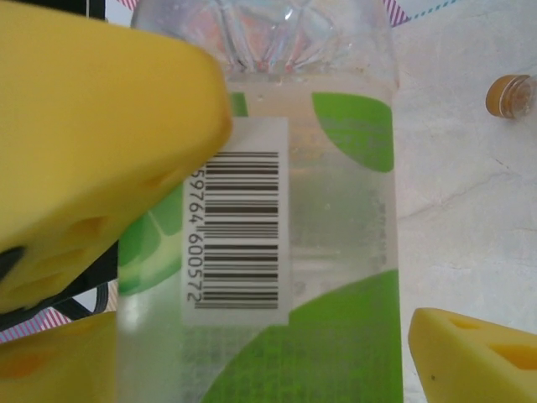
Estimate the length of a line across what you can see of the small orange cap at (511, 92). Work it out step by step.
Physical span ≈ 4.1 cm
Opposite edges: (506, 118), (515, 75)
Span in pixels = √((515 − 506)² + (118 − 75)²) = 44 px
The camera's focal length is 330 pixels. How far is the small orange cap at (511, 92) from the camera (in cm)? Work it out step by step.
Depth = focal length × physical span / span in pixels = 330 × 4.1 / 44 = 30.7 cm
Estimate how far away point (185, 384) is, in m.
0.057
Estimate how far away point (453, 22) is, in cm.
45.2
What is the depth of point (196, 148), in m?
0.050
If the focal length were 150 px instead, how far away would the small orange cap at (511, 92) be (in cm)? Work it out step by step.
Depth = focal length × physical span / span in pixels = 150 × 4.1 / 44 = 14.0 cm
